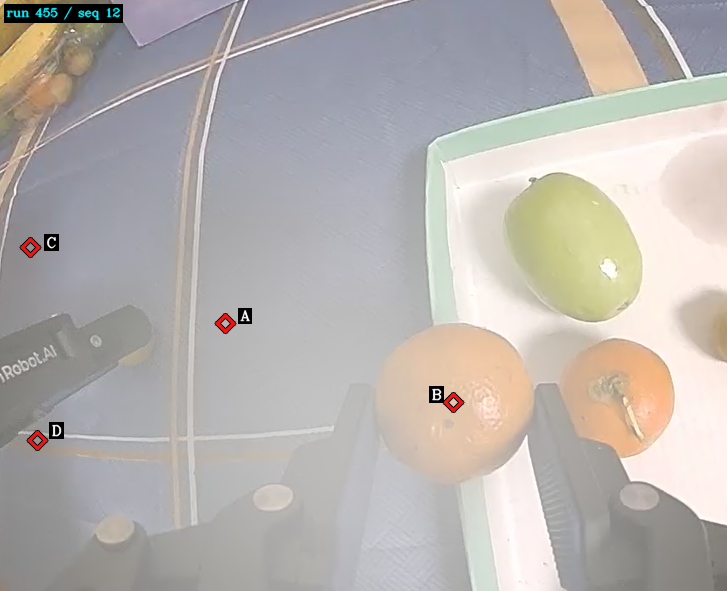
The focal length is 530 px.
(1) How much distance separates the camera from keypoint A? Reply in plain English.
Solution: 224 millimeters from the camera.
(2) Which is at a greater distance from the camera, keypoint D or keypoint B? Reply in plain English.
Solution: Keypoint D sits farther back.
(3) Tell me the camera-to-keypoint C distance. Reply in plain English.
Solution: Close to 309 millimeters.
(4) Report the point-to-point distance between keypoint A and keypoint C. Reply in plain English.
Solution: Around 195 millimeters, point to point.
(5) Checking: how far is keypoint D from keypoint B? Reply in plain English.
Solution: approx 256 millimeters
